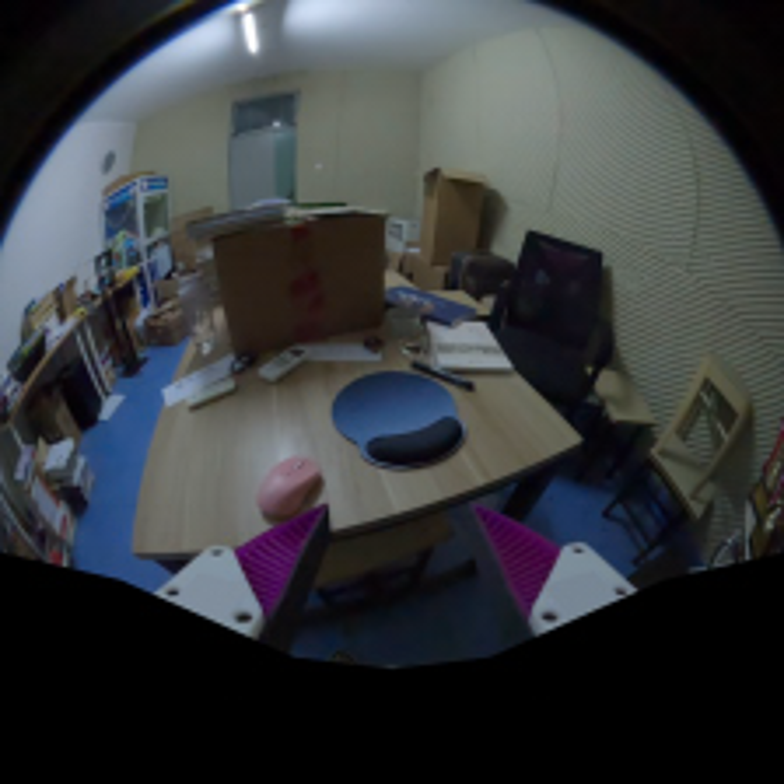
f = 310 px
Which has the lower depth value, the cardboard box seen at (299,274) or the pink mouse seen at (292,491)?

Pretty sure it's the pink mouse.

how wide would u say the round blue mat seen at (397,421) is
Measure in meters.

Around 0.218 m across.

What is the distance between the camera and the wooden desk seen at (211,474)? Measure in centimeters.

It's 42.0 cm away.

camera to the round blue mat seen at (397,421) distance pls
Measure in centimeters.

Around 52.9 cm.

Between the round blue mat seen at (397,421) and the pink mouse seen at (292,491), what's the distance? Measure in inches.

Around 8.7 in.

